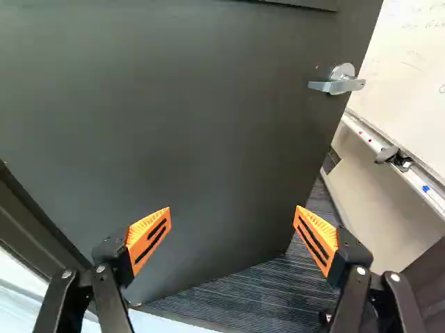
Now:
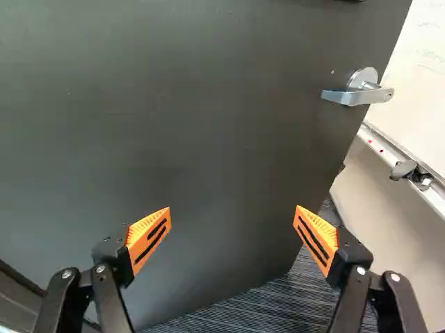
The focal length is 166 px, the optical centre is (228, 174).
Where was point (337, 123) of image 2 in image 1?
[323, 109]
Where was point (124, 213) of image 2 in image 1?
[152, 179]
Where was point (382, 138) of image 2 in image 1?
[371, 129]
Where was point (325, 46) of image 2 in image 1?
[310, 46]
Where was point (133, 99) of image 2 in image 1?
[168, 85]
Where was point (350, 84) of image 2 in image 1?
[332, 77]
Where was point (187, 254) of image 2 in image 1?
[198, 223]
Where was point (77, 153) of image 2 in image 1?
[124, 126]
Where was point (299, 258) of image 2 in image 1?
[294, 241]
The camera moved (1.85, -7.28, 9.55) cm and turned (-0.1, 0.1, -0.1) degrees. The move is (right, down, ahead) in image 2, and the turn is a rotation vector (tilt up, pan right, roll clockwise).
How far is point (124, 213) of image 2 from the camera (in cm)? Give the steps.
Match in image 1: (152, 179)
Lens distortion: small
With the camera's turn undone = (152, 179) rotated by (0.1, -0.1, 0.1) degrees = (152, 179)
Parallax in y = 179 − 213 = -34 px
Pixels from centre = 179 − 174 = 5 px
Depth = (focal length × move down − pixels from centre × move ahead) ÷ parallax = (166 × (-7.28) − 5 × 9.55) ÷ (-34) = (-1208.48 − 47.75) ÷ (-34) = -1256.23 ÷ (-34) = 36.9 cm
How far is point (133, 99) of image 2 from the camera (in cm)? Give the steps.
Match in image 1: (168, 85)
Lens distortion: small
With the camera's turn undone = (168, 85) rotated by (0.1, -0.1, 0.1) degrees = (168, 84)
Parallax in x = 168 − 133 = 35 px
Pixels from centre = 168 − 228 = -60 px
Depth = (focal length × move right − pixels from centre × move ahead) ÷ parallax = (166 × 1.85 − (-60) × 9.55) ÷ 35 = (307.1 − (-573)) ÷ 35 = 880.1 ÷ 35 = 25.1 cm
